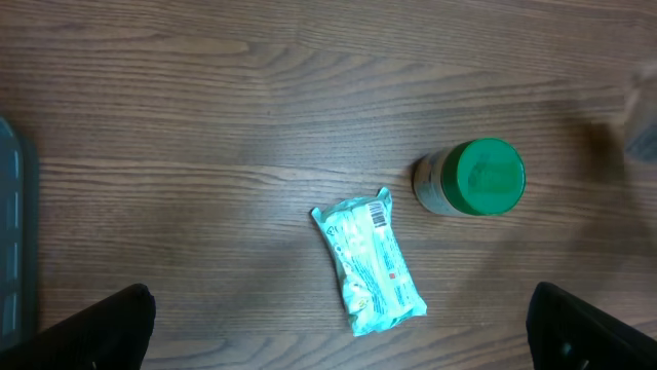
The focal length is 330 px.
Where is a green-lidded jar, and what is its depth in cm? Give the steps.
Pixel: (468, 179)
Endpoints: (414, 176), (525, 176)
Apparent span = 525 - 414 = 111 px
Actual span: about 9.9 cm
Distance = focal length * actual span / apparent span = 330 * 9.9 / 111 = 29.4 cm
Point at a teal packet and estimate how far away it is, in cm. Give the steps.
Pixel: (382, 298)
Endpoints: (349, 200), (390, 327)
Apparent span = sqrt((390 - 349)^2 + (327 - 200)^2) = 133 px
Actual span: about 12.5 cm
Distance = focal length * actual span / apparent span = 330 * 12.5 / 133 = 31.0 cm
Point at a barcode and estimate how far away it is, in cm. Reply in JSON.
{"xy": [375, 206], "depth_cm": 32.0}
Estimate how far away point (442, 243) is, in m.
0.354
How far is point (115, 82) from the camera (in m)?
0.304
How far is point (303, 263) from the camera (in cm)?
32.5
